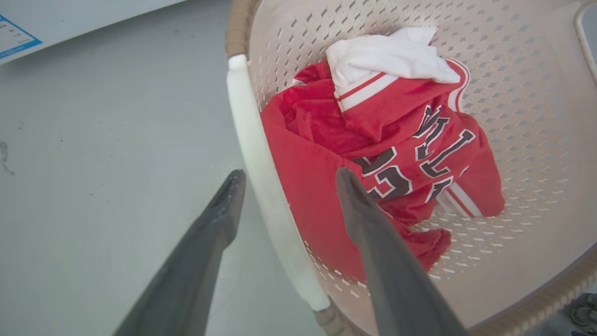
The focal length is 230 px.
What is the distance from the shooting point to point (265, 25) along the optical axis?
0.464 ft

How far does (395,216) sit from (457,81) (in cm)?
14.2

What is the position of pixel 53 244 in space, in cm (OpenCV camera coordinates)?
(-25.6, 8.0, 22.8)

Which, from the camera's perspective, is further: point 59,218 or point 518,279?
point 59,218

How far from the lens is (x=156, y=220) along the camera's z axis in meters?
0.243

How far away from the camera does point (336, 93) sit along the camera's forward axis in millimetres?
217

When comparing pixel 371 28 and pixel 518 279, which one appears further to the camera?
pixel 371 28

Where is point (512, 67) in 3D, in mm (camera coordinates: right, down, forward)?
(226, -106, 231)

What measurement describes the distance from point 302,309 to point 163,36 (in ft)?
1.138

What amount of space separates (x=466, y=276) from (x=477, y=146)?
0.432 feet

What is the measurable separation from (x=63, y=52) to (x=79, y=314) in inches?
11.13

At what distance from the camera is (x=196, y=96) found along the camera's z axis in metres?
0.254

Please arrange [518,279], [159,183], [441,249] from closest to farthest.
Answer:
[518,279] < [441,249] < [159,183]

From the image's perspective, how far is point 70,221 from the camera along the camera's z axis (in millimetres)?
231

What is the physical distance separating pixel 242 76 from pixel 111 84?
0.231 metres

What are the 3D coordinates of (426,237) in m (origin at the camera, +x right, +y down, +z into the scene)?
(0.113, 0.061, 0.204)

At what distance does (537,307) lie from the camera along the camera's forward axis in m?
0.119

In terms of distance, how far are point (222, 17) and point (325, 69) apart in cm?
14.2

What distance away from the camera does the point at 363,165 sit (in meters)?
0.226

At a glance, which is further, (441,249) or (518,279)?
(441,249)

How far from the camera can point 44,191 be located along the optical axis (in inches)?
8.99

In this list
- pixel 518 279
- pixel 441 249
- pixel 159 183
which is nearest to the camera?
pixel 518 279

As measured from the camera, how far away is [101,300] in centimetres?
23.1
